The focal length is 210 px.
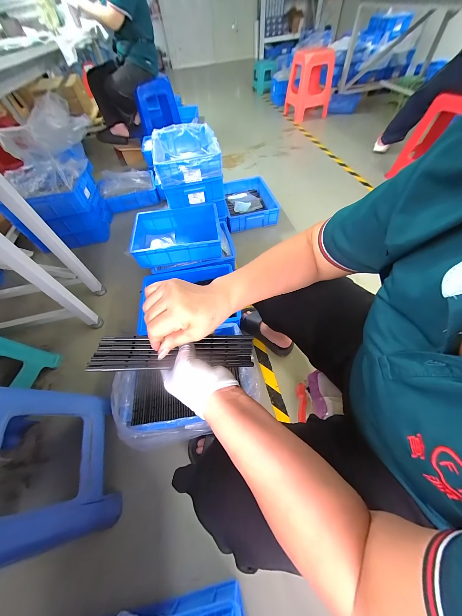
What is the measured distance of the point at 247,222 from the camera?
3.951 ft

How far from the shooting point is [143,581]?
1.681 ft

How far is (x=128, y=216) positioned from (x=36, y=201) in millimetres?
462

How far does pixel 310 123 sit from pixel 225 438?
2.770m

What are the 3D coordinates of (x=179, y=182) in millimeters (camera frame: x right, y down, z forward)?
(-251, -605, 1010)

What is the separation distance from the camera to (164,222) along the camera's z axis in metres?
1.126

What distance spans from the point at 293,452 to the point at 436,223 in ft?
0.833

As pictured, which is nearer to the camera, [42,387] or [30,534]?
[30,534]

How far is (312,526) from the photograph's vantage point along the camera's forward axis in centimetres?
19.0

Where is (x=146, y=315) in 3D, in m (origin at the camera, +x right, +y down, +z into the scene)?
(-0.107, 0.009, 0.265)

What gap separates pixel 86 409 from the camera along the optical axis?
1.945ft

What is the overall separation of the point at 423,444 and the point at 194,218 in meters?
1.196

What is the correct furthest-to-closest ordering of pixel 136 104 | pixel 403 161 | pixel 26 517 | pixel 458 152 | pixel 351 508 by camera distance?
pixel 136 104
pixel 403 161
pixel 26 517
pixel 351 508
pixel 458 152

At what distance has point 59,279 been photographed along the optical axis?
36.50 inches

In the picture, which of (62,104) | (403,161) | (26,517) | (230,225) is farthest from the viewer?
(62,104)

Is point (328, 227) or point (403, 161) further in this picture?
point (403, 161)

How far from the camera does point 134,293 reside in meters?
1.164

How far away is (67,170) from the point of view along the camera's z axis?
115.3 centimetres

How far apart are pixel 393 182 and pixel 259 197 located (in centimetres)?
126.5

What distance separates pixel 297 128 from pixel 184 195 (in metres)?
1.730

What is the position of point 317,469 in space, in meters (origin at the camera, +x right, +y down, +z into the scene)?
(0.092, 0.172, 0.222)

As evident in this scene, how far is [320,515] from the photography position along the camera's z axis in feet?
0.632

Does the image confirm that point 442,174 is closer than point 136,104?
Yes
